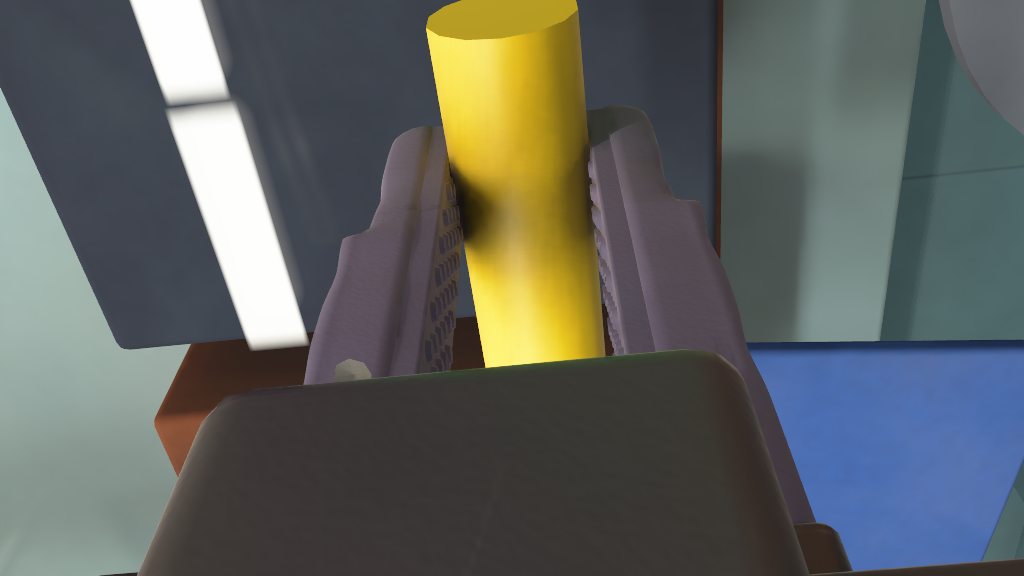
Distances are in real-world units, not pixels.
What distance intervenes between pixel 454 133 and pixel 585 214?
0.03m

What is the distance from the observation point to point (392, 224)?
0.13 meters

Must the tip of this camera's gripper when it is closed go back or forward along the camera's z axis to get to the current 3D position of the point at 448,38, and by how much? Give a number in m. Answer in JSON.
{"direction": "back", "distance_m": 0.033}

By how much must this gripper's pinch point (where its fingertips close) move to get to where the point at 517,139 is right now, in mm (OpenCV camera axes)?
(-1, 1, -28)

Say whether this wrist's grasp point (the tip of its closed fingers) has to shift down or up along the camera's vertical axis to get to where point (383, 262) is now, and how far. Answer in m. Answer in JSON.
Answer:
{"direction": "down", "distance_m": 0.020}

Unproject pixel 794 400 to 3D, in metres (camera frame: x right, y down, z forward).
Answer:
(0.079, 0.032, 0.253)

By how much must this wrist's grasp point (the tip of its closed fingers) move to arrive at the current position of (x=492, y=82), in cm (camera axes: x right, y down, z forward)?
(-0.5, -0.7, -3.2)

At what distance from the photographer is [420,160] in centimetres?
15.0

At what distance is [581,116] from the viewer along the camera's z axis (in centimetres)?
14.5

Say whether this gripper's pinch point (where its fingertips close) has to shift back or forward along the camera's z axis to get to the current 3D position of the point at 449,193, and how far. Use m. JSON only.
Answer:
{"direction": "back", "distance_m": 0.021}

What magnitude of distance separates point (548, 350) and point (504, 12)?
0.194 ft

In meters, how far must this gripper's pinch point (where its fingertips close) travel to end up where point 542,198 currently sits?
0.02

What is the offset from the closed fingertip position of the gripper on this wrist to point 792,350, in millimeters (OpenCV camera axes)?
(74, 41, 78)

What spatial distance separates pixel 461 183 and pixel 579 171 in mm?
20

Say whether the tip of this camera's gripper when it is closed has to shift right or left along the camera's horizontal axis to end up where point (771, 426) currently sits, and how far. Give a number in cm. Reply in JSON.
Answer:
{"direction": "right", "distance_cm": 2.4}

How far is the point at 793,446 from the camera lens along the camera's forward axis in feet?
0.86

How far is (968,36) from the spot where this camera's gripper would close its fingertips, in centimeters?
9.3

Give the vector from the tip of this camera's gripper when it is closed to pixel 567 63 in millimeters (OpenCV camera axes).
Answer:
(6, -10, -30)

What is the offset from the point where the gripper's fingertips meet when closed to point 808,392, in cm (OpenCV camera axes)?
(8.1, 5.3, 8.4)

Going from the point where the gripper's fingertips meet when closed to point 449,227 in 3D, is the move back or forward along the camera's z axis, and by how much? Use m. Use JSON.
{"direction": "back", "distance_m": 0.022}
